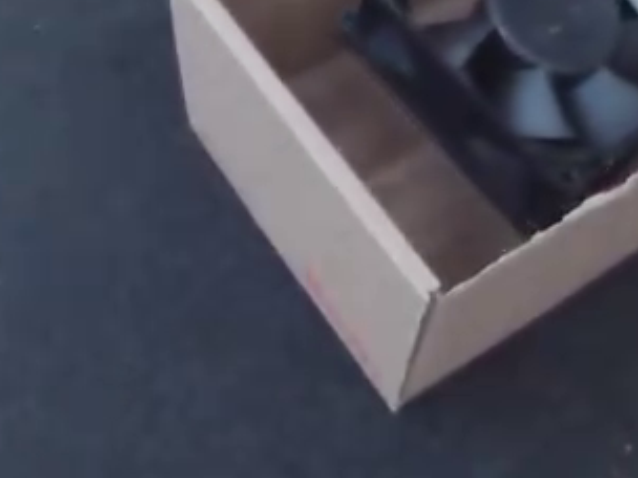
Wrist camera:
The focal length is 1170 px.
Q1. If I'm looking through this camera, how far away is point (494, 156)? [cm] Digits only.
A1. 35.6

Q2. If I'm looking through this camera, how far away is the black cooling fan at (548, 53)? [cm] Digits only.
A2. 32.6

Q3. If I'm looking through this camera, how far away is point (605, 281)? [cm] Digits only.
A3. 38.7

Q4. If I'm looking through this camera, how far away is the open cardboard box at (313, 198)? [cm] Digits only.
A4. 31.9

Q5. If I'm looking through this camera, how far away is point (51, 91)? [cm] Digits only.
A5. 41.1

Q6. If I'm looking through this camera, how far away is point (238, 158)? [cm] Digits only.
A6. 37.0

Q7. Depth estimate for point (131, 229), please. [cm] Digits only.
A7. 38.8

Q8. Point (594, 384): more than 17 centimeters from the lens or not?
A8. Yep.

